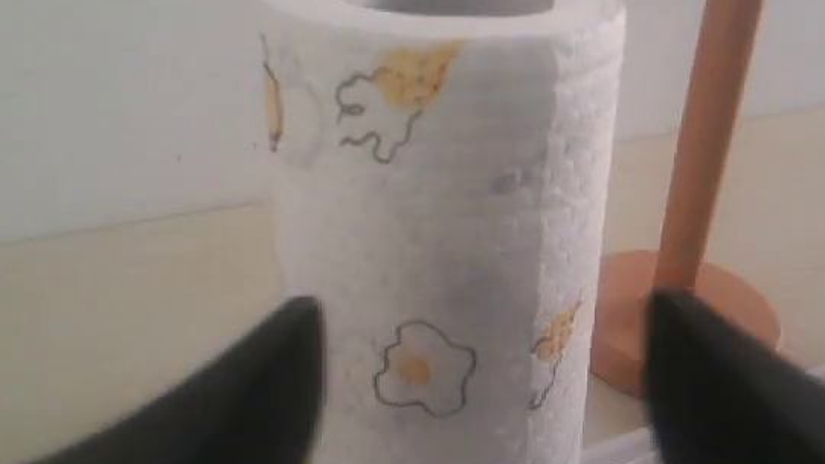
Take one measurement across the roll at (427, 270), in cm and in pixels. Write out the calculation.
True size ≈ 7.3 cm
Endpoints: (282, 270), (598, 270)
Size in the image = 598 - 282 = 316 px
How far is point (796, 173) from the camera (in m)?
0.675
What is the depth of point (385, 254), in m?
0.152
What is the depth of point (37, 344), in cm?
42.2
